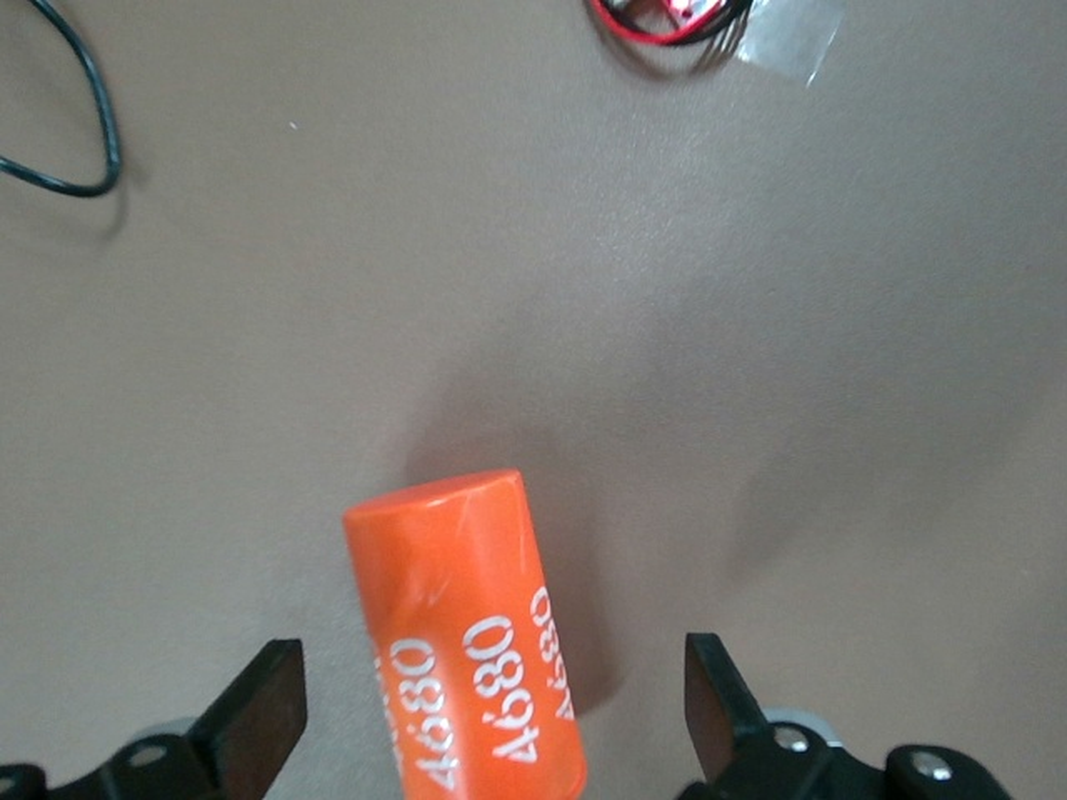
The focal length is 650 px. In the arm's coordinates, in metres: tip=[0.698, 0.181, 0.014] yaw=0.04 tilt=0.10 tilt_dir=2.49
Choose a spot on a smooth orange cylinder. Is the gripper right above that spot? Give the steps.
Smooth orange cylinder: at (445, 562)
Going straight down, the gripper lands at: (498, 651)
Gap right in the image ≈ -0.008 m
Gap up in the image ≈ 0.028 m
Image right, in the arm's axes = (cos(yaw), sin(yaw)) = (cos(0.04), sin(0.04)) = (0.999, 0.040)
Image up, in the arm's axes = (-sin(yaw), cos(yaw)) = (-0.040, 0.999)
Move = gap right · image right + gap up · image up = -0.008 · (0.999, 0.040) + 0.028 · (-0.040, 0.999) = (-0.009, 0.028) m
New position = tip + move = (0.698, 0.181) + (-0.009, 0.028) = (0.689, 0.209) m
Length of the move = √((-0.009)² + 0.028²) = 0.029 m
Lined up (within 0.02 m)? 0.029 ≥ 0.02, so no
